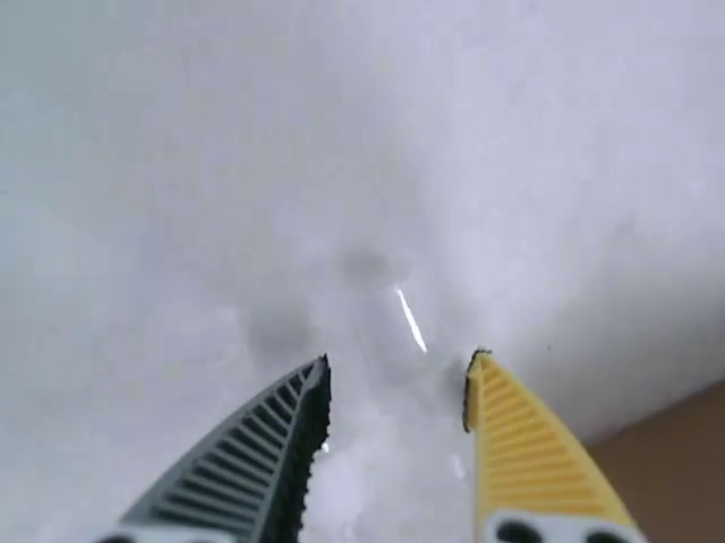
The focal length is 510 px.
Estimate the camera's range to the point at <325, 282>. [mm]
133 mm

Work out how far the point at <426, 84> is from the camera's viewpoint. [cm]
12.4 cm

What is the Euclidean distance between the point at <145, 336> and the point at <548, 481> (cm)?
10.0 cm

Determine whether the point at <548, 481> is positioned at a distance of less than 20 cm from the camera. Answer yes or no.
yes

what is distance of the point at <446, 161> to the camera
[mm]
128 mm

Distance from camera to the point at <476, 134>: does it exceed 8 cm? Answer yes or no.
yes

